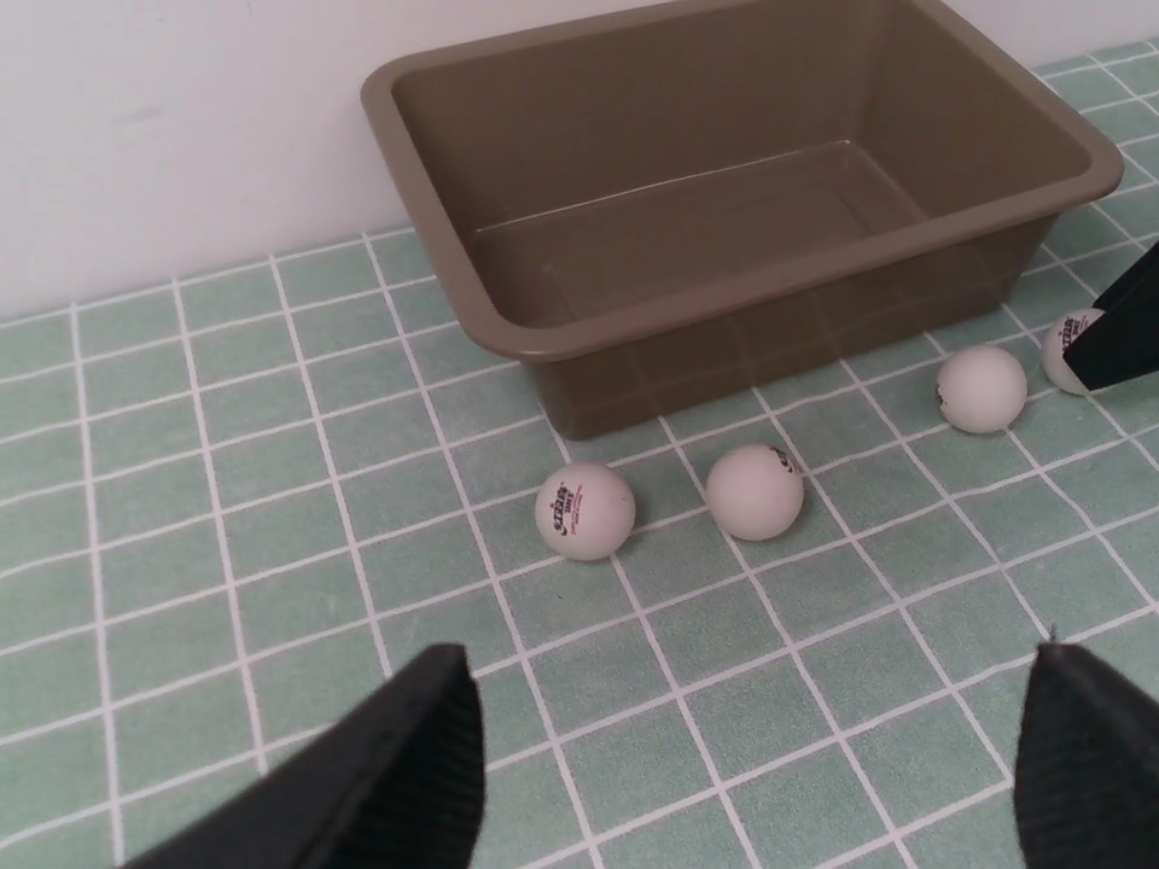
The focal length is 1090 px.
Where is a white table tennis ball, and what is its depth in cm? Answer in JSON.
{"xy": [752, 478], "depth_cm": 42.9}
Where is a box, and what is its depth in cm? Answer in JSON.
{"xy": [731, 188], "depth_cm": 62.0}
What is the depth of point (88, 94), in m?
0.48
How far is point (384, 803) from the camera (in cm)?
8.9
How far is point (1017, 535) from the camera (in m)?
0.46
